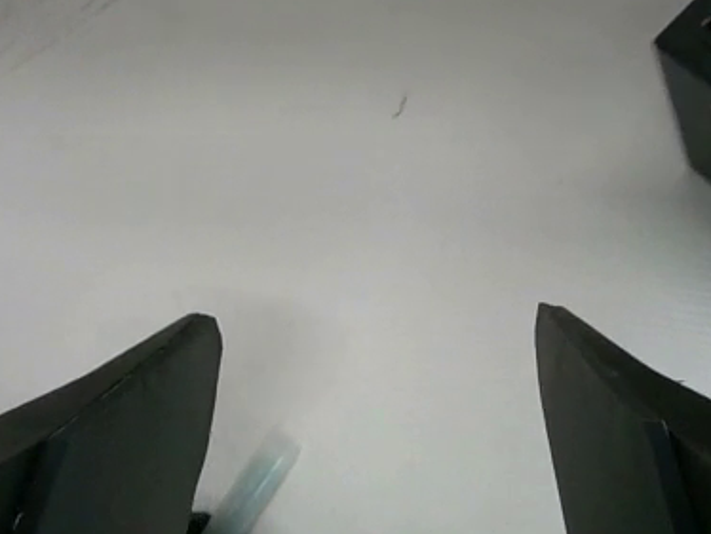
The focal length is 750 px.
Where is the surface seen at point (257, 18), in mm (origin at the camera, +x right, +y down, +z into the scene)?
(-75, -193, 580)

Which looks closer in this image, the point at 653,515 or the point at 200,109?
the point at 653,515

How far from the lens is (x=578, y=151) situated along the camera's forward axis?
42.0cm

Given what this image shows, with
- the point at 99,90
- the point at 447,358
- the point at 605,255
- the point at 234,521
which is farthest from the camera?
the point at 99,90

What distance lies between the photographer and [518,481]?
38.7cm

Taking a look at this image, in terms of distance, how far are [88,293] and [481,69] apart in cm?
33.7

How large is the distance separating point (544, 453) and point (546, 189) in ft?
0.48

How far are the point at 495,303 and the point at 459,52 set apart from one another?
17.1 cm

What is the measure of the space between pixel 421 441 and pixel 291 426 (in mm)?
87

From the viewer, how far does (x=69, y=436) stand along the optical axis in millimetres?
89

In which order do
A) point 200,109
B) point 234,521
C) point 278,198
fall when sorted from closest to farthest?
1. point 234,521
2. point 278,198
3. point 200,109

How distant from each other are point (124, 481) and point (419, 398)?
0.33 metres

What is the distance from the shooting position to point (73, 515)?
89 mm

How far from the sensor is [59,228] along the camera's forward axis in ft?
2.04

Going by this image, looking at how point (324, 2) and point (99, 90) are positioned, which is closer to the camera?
point (324, 2)

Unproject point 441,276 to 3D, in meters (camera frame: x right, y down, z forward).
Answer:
(0.051, 0.005, 0.441)

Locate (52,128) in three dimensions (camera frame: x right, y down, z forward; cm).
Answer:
(-26.4, -12.2, 66.6)

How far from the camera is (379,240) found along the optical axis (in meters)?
0.47

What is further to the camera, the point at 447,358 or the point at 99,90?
the point at 99,90

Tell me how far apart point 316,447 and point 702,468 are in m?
0.39

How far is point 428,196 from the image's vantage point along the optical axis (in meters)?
0.46

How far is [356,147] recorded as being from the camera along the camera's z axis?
1.633ft

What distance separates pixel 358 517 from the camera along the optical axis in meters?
0.43
